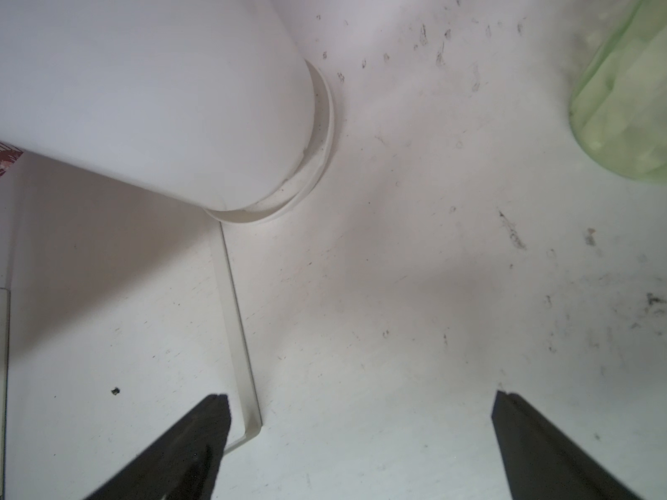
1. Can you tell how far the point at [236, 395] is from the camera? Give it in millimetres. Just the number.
194
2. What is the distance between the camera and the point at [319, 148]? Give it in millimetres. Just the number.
184
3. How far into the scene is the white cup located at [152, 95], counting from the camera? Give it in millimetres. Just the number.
97
